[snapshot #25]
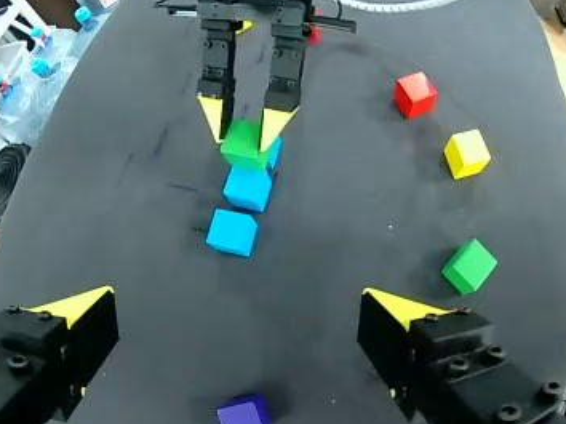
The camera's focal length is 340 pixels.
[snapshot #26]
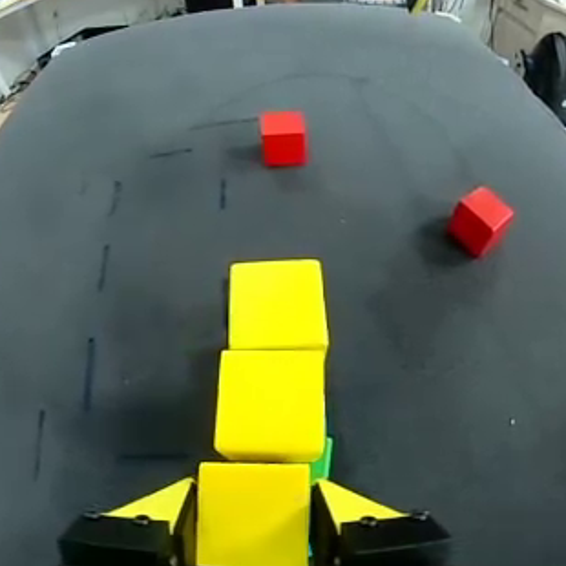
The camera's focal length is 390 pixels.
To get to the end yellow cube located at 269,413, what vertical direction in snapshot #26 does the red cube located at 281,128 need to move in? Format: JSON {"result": "down"}
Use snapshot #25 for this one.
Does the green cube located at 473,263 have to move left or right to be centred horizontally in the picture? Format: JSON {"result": "left"}
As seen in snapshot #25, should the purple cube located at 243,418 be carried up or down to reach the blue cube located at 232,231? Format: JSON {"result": "up"}
